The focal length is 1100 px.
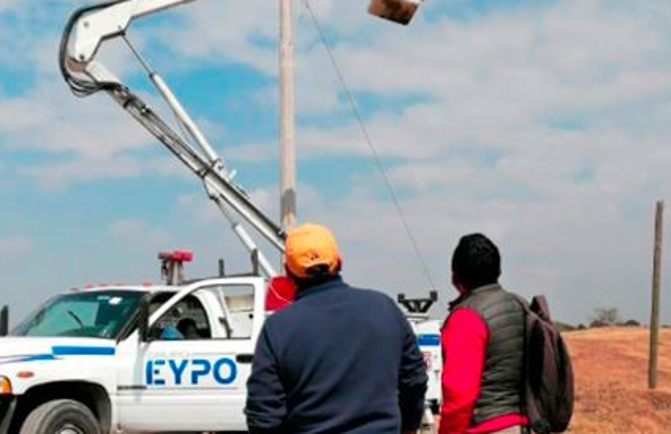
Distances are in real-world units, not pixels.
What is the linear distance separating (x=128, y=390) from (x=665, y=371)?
14524mm

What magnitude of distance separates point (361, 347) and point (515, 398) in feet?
5.20

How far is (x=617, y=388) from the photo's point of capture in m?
19.4

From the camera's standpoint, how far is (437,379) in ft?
39.8

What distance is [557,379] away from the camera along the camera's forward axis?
5339 millimetres

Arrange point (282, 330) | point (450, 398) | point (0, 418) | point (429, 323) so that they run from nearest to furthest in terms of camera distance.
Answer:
point (282, 330) < point (450, 398) < point (0, 418) < point (429, 323)

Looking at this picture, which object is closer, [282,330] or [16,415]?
[282,330]

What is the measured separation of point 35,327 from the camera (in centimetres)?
1101

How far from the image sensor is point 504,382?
5234mm

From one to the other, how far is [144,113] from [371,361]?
948 centimetres

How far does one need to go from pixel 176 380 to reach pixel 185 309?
0.83 m

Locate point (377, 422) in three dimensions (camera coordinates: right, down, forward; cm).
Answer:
(15, 73, 395)

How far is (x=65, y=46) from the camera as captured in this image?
1227 cm

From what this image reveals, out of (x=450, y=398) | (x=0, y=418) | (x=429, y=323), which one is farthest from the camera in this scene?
(x=429, y=323)

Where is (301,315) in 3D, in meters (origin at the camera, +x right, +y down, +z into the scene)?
(-0.12, 0.35, 3.91)

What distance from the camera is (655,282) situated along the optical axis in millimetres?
21133

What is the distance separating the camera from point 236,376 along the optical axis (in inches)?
426

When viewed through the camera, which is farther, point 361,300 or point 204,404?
point 204,404

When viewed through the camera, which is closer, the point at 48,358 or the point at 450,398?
the point at 450,398

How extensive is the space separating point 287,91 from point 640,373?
36.7ft

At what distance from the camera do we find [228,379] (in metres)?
10.8

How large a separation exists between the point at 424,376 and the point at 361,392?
1.59 feet

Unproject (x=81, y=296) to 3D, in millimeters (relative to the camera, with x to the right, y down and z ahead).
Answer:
(-2573, 808, 11263)
